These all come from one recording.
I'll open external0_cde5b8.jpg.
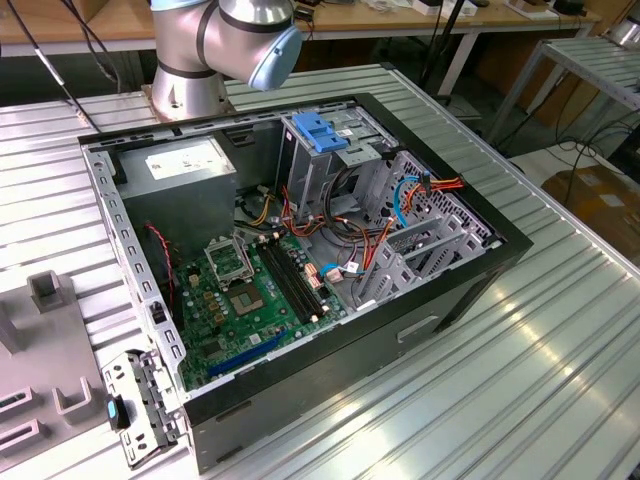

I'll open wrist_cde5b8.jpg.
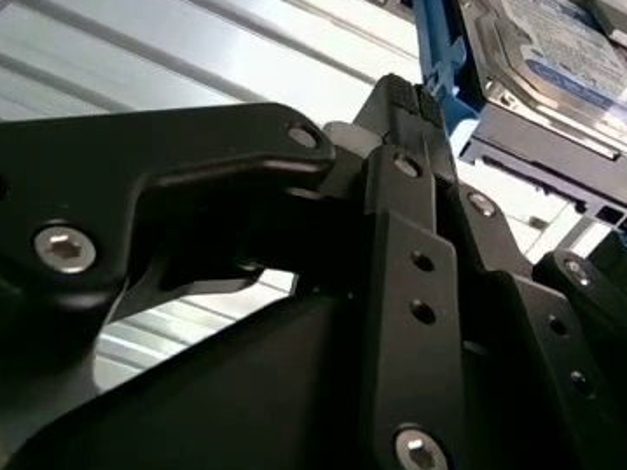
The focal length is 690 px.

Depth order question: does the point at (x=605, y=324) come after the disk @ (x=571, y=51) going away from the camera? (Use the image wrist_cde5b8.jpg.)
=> no
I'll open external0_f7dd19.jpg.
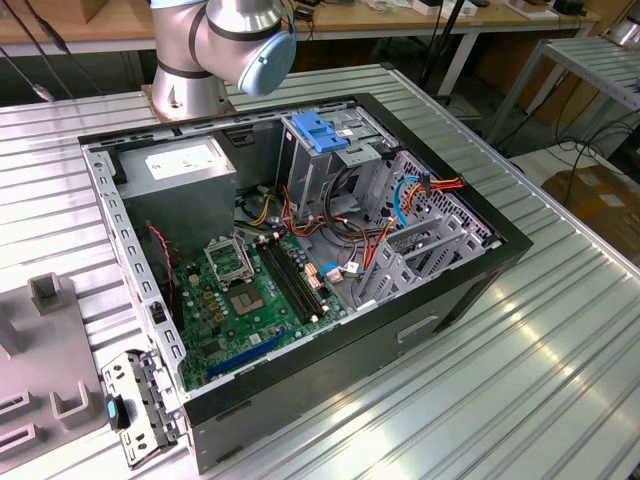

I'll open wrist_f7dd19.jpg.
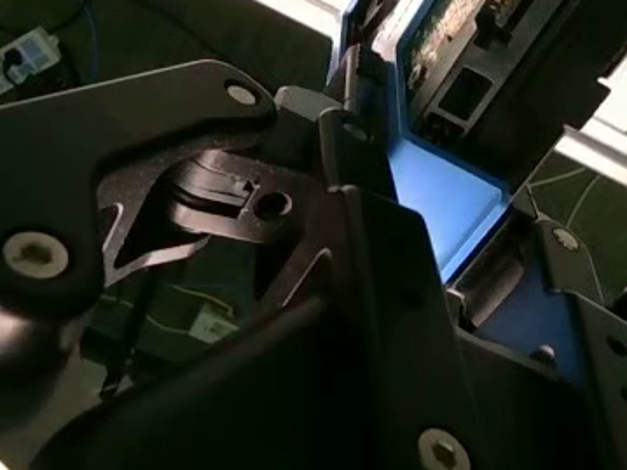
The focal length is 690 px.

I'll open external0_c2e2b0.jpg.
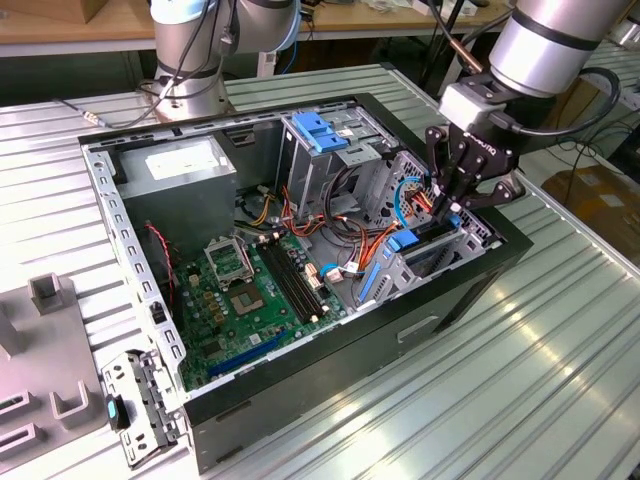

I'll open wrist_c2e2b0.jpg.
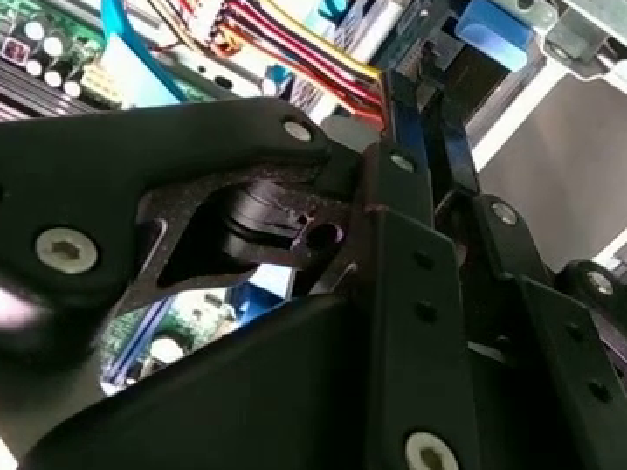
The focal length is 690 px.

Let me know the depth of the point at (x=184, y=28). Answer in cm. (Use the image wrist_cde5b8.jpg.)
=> 34.5cm
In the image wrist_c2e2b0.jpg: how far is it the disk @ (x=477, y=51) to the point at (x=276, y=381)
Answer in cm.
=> 10.6cm
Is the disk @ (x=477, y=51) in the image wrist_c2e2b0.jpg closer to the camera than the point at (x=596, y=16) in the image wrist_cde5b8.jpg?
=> yes
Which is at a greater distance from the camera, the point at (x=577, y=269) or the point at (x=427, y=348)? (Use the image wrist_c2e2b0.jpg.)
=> the point at (x=577, y=269)
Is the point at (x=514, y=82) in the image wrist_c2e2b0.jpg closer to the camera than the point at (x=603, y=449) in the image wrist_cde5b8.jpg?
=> no
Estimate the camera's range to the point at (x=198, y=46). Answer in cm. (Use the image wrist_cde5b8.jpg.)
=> 35.0cm
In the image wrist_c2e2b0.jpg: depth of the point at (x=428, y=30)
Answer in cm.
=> 15.5cm
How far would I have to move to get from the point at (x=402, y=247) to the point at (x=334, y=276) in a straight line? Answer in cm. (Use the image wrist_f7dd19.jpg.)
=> 1.0cm
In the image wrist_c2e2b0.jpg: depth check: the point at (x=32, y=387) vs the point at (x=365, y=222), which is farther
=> the point at (x=365, y=222)
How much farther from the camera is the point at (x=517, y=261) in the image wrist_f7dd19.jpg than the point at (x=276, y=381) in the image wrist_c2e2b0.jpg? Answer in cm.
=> 5.0cm
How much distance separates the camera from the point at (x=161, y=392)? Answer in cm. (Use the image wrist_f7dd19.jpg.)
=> 6.9cm
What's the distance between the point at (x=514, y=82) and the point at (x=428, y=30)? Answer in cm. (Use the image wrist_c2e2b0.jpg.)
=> 2.5cm
